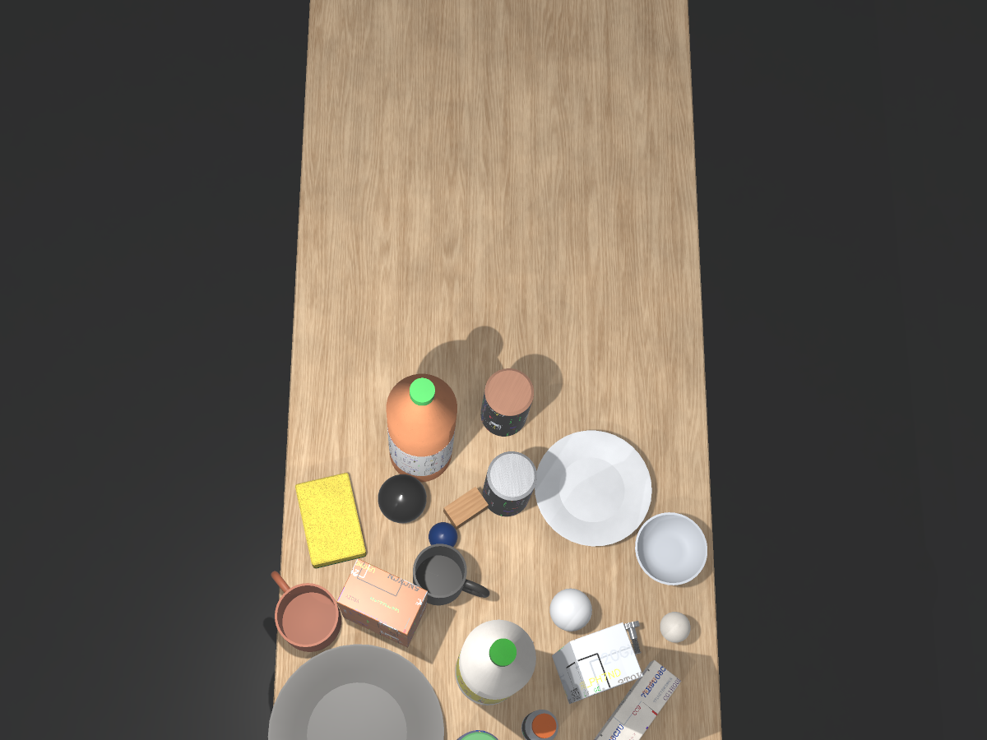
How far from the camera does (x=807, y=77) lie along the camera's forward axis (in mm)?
3064

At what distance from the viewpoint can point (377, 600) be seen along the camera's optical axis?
158.0cm

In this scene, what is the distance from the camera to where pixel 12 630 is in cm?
258.6

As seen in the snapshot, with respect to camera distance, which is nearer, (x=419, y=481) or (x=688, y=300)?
(x=419, y=481)

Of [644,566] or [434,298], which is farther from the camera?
[434,298]

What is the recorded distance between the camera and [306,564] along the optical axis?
5.784 feet

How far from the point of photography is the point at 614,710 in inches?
68.01

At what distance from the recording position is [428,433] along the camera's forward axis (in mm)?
1574

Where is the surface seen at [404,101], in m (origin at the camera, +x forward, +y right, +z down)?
(1.977, -0.136, -0.411)

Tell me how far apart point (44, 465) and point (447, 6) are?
132.8 cm

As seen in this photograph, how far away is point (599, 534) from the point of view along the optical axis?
1.79 meters

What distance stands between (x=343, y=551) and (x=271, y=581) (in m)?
0.96

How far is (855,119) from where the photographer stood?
9.971 feet

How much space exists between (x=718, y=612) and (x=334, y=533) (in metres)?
1.19

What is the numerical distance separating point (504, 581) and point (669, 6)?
3.119ft

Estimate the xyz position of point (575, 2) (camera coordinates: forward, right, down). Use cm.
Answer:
(204.6, 13.0, -58.1)

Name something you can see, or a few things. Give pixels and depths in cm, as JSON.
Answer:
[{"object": "can", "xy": [509, 483], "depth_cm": 168.8}, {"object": "mug", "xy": [444, 575], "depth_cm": 176.6}]

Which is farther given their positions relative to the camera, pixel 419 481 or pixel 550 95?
pixel 550 95
